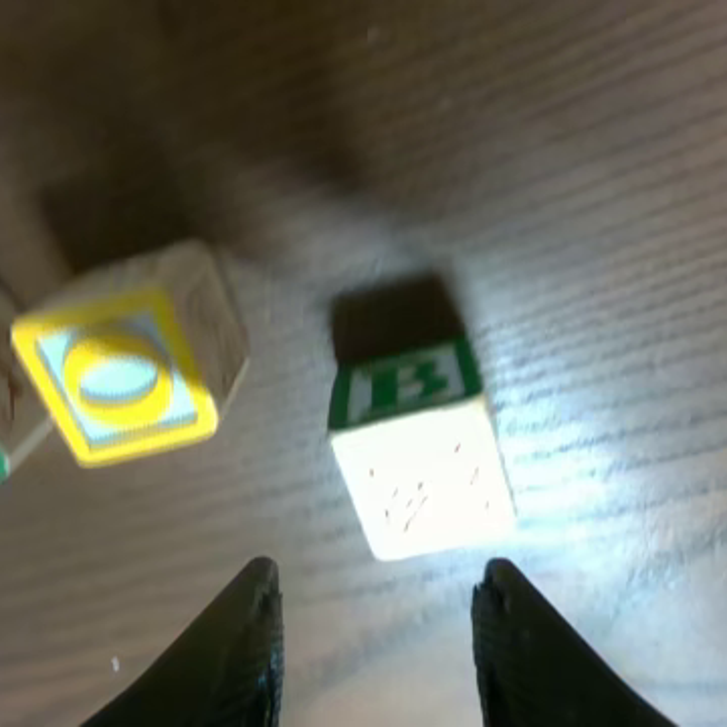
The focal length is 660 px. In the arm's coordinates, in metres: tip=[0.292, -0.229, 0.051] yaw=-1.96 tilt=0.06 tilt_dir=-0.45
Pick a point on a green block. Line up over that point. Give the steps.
Green block: at (410, 382)
Going straight down, the gripper lands at: (366, 478)
Error right in the image ≈ 0.009 m
Error up in the image ≈ 0.015 m
Image right, in the arm's axes = (cos(yaw), sin(yaw)) = (cos(-1.96), sin(-1.96)) = (-0.379, -0.925)
Image up, in the arm's axes = (-sin(yaw), cos(yaw)) = (0.925, -0.379)
Move = error right × image right + error up × image up = 0.009 × (-0.379, -0.925) + 0.015 × (0.925, -0.379) = (0.010, -0.014) m
Target = tip + move = (0.292, -0.229) + (0.010, -0.014) = (0.302, -0.243) m
Length of the move = √(0.010² + (-0.014)²) = 0.017 m
Already lined up (within 0.02 m)? 0.017 < 0.02, so yes
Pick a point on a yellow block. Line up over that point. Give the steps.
Yellow block: at (106, 354)
Going straight down, the gripper lands at: (366, 478)
Error right in the image ≈ -0.045 m
Error up in the image ≈ 0.025 m
Image right, in the arm's axes = (cos(yaw), sin(yaw)) = (cos(-1.96), sin(-1.96)) = (-0.379, -0.925)
Image up, in the arm's axes = (-sin(yaw), cos(yaw)) = (0.925, -0.379)
Move = error right × image right + error up × image up = -0.045 × (-0.379, -0.925) + 0.025 × (0.925, -0.379) = (0.040, 0.032) m
Target = tip + move = (0.292, -0.229) + (0.040, 0.032) = (0.332, -0.197) m
Length of the move = √(0.040² + 0.032²) = 0.051 m
Already lined up (within 0.02 m)? 0.051 ≥ 0.02, so no
